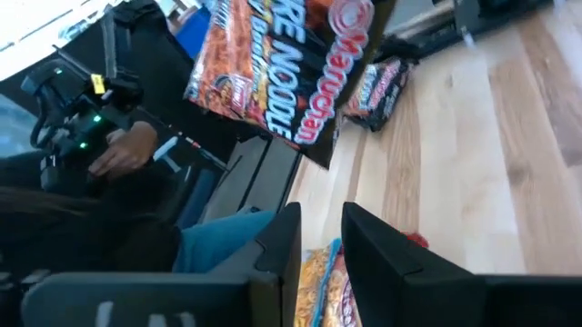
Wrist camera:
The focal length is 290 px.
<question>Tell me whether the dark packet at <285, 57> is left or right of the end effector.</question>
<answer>left</answer>
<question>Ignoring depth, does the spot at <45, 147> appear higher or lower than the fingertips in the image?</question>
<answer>higher</answer>
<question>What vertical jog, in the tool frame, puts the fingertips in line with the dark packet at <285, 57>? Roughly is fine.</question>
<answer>up 2 in</answer>
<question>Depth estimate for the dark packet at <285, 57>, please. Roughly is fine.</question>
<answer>7 in</answer>
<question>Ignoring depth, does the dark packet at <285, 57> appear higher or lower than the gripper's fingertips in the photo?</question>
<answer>higher</answer>
